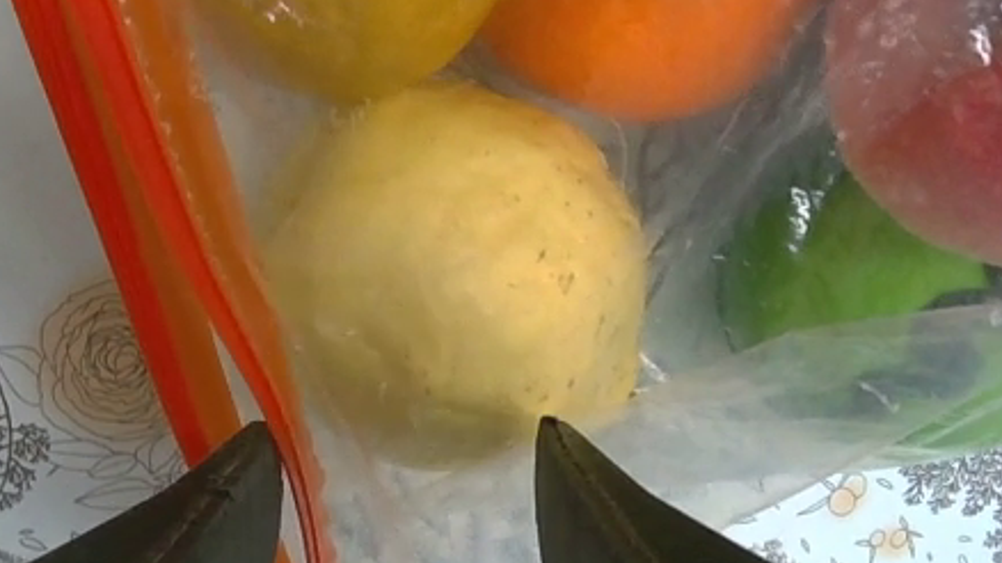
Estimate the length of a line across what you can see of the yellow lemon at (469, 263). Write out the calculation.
True size: about 6.3 cm
Edge pixels: (291, 329), (629, 206)
Apparent size = sqrt((629 - 291)^2 + (329 - 206)^2) = 360 px
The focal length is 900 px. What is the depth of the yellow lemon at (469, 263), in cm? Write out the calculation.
Depth = focal length * true size / apparent size = 900 * 6.3 / 360 = 15.8 cm
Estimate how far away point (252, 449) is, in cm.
13.1
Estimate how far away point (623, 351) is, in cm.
16.4
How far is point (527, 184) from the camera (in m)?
0.148
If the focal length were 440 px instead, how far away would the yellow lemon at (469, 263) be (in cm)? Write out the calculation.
Depth = focal length * true size / apparent size = 440 * 6.3 / 360 = 7.7 cm
